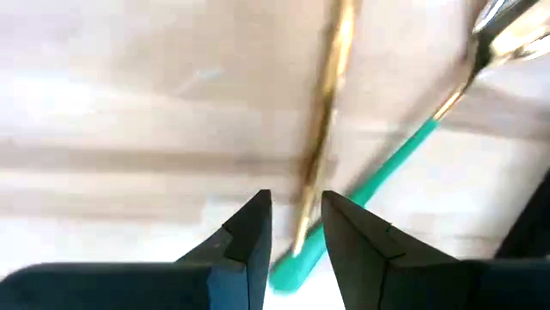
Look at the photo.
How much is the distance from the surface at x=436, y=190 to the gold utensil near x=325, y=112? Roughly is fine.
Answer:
Roughly 3 inches.
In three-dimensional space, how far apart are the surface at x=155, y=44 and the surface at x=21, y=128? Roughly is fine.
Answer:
Roughly 2 inches.
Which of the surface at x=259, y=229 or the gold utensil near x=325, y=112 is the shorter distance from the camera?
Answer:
The surface at x=259, y=229.
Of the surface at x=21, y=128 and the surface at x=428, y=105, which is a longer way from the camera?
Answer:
The surface at x=428, y=105.
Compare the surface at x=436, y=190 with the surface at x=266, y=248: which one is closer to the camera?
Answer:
The surface at x=266, y=248.
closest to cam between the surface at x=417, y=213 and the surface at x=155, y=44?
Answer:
The surface at x=155, y=44.
